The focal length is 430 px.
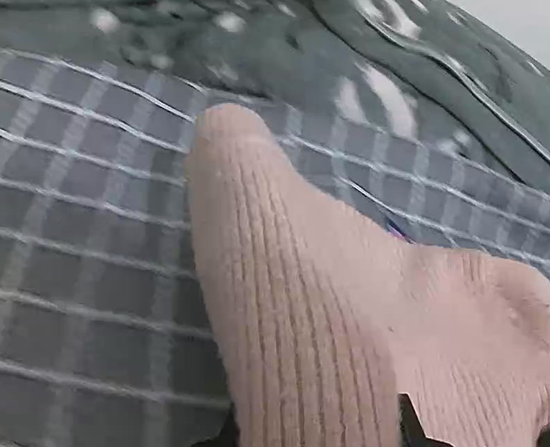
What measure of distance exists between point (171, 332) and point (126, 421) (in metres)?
0.054

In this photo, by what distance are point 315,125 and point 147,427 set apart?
287 mm

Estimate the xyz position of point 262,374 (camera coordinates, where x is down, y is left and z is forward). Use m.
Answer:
(0.036, 0.003, 0.098)

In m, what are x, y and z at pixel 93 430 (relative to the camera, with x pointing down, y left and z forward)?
(0.081, 0.078, 0.149)

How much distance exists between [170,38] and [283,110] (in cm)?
12.1

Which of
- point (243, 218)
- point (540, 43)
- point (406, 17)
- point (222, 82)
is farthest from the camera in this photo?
point (540, 43)

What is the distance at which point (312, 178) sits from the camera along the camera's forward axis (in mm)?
338

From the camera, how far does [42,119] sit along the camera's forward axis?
10.37 inches

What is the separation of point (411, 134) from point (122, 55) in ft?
0.922

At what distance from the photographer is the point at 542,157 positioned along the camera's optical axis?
42.3cm

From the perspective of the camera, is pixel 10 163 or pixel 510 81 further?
pixel 510 81

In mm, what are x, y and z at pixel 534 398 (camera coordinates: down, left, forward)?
(72, -110, 145)

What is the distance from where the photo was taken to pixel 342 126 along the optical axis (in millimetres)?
377

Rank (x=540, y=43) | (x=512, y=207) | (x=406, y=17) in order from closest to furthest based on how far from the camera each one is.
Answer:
(x=512, y=207) < (x=406, y=17) < (x=540, y=43)

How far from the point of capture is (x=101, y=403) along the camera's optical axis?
15.9cm

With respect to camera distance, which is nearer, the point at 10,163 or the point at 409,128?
the point at 10,163

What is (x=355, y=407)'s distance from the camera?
3.52 inches

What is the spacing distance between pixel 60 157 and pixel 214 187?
0.156 metres

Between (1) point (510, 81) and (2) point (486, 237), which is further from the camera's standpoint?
(1) point (510, 81)

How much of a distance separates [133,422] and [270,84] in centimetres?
29.8

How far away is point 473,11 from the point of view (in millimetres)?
654

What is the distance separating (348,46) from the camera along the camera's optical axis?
1.250 ft

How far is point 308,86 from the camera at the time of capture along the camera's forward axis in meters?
0.368
